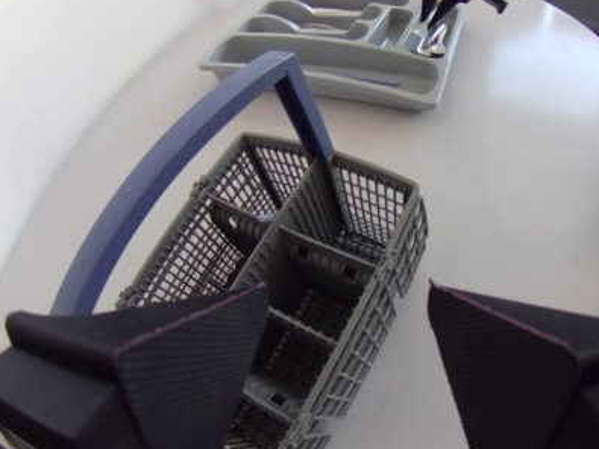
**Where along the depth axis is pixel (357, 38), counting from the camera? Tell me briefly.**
The distance from the camera to pixel (357, 38) is 18.5 in.

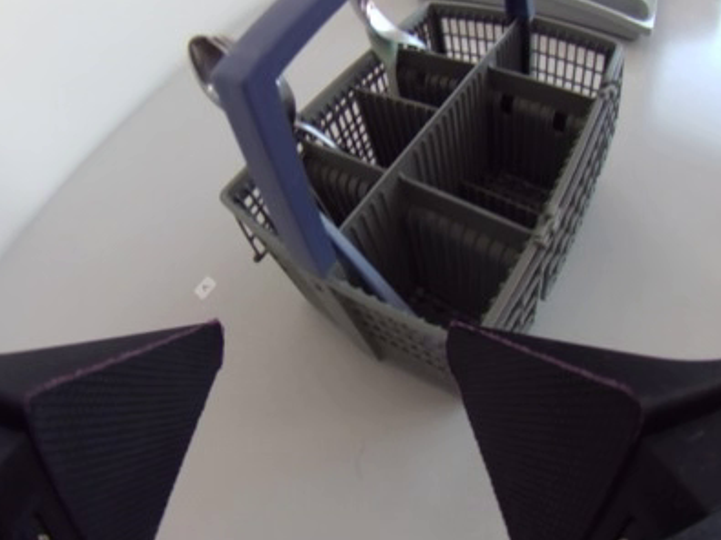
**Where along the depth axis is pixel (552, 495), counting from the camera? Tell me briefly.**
The distance from the camera to pixel (552, 495) is 2.6 in.

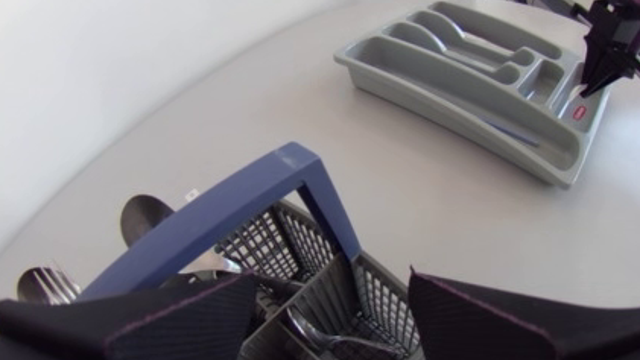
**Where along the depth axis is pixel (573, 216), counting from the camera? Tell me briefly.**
The distance from the camera to pixel (573, 216) is 11.7 in.

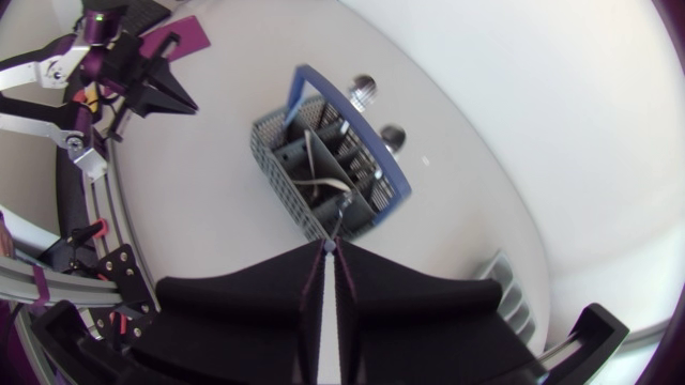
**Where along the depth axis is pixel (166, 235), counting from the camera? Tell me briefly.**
The distance from the camera to pixel (166, 235) is 13.7 in.

